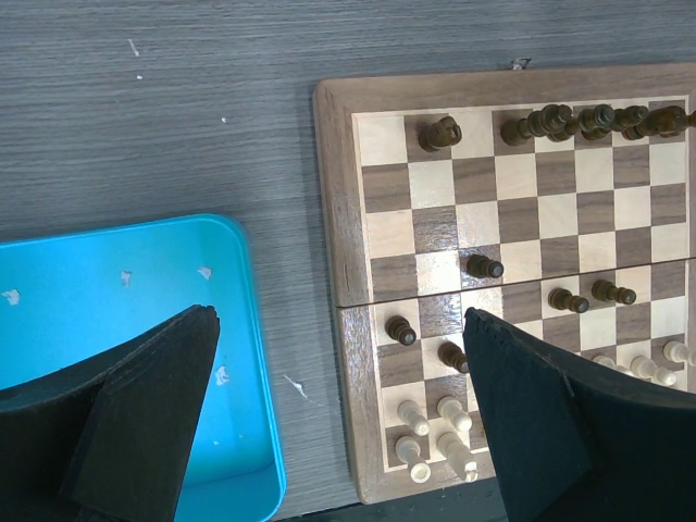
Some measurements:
1. In a straight line, how far is the dark pawn at (397, 326) from the fingertips?
approx. 5.3 inches
2. Operator check: the blue tray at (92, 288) left or right of TCP?
left
3. From the tips of the fingers, how far forward along the approach axis is the blue tray?
approx. 3.1 inches
4. Left of the end effector or right of it, where's the board square at (474, 174)?
right
5. Tool tip moves 2 inches along its heading. Still short of the board square at (474, 174) afterwards?
yes
